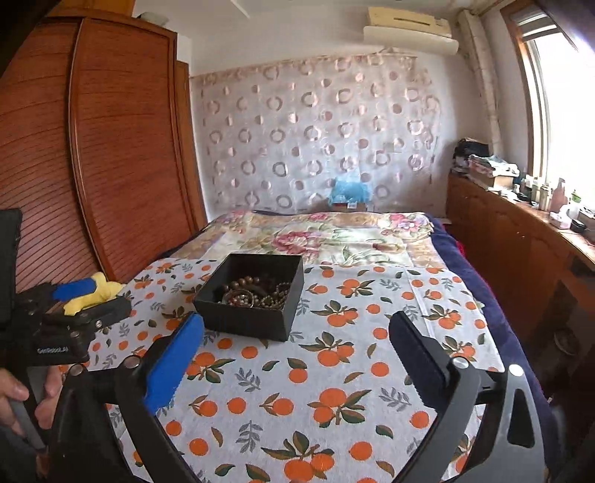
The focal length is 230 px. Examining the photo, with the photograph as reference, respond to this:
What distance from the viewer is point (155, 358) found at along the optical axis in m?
0.063

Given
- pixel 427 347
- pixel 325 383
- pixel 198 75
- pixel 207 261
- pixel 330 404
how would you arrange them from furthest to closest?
pixel 198 75, pixel 207 261, pixel 325 383, pixel 330 404, pixel 427 347

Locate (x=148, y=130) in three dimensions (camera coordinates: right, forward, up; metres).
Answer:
(-0.774, 0.895, 0.630)

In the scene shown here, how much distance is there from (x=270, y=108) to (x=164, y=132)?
3.666 ft

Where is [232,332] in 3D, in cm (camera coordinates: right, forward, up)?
(-8.6, 29.1, -11.2)

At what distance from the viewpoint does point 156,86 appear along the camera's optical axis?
2.768ft

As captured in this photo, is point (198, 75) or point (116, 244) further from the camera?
point (198, 75)

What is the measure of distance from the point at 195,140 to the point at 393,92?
1.979 m

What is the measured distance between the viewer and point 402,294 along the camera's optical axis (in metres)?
0.332

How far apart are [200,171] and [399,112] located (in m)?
2.034

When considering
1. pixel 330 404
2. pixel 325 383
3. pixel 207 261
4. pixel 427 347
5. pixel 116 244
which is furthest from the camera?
pixel 116 244

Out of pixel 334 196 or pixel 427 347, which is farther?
pixel 334 196

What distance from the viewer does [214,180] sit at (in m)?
2.201

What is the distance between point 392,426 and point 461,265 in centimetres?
94.9

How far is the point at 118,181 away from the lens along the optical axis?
769 mm

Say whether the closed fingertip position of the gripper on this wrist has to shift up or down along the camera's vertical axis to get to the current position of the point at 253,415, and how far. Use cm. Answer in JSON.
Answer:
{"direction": "down", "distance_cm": 13.2}

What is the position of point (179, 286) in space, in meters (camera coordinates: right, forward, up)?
(-0.227, 0.404, -0.070)

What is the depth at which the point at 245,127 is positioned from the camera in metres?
1.909

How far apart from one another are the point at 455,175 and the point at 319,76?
4.898 ft

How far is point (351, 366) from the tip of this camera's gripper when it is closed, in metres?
0.156

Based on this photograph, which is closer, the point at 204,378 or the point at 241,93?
the point at 204,378

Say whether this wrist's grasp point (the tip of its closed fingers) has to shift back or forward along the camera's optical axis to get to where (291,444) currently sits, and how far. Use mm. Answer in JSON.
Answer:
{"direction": "forward", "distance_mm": 28}

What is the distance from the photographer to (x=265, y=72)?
1.621 meters

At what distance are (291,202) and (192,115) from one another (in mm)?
1418

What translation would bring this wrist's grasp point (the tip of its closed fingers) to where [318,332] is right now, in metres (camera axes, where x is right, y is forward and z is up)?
(0.028, 0.158, -0.071)

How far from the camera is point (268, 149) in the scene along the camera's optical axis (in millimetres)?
1978

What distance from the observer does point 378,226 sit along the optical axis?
127.3 centimetres
